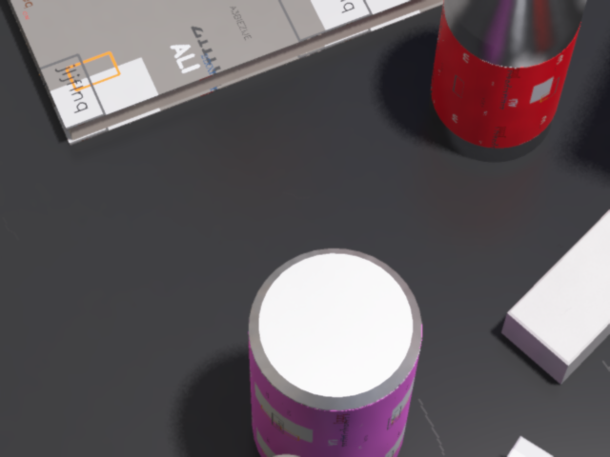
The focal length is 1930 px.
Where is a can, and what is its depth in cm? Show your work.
Pixel: (333, 357)
Endpoints: (249, 352), (418, 352)
Span in pixels = 418 - 249 = 169 px
Physical span: about 6.4 cm
Depth = focal length * physical span / span in pixels = 1930 * 6.4 / 169 = 73.1 cm
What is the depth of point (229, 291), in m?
0.86
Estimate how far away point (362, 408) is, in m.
0.72
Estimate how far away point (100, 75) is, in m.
0.89
